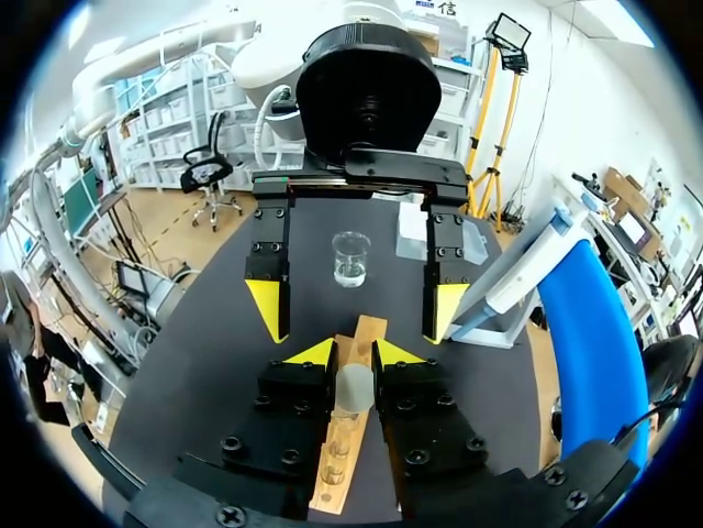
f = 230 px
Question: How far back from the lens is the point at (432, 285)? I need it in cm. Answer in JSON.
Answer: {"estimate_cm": 12.9}

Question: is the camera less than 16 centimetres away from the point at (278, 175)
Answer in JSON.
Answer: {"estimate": true}

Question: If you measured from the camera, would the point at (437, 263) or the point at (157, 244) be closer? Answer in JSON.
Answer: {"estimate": "point at (437, 263)"}

